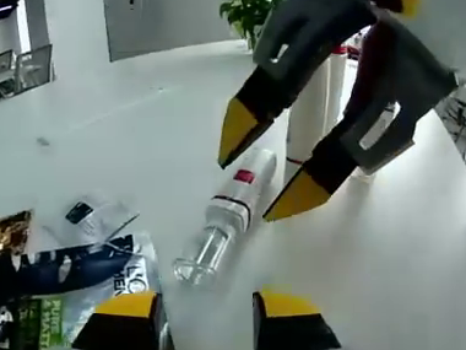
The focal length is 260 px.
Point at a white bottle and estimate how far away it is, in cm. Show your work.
Location: (233, 209)
Endpoints: (209, 203), (245, 231)
Size in the image = sqrt((245 - 209)^2 + (231 - 203)^2) = 46 px
Real size ≈ 3.1 cm
Distance from the camera = focal length * real size / size in the image = 260 * 3.1 / 46 = 17.5 cm
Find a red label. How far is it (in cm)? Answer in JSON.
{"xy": [244, 176], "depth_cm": 19.4}
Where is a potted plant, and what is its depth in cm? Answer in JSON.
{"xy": [247, 10], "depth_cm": 82.3}
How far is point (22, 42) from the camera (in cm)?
383.8
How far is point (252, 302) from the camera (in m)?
0.137
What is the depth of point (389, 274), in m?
0.136
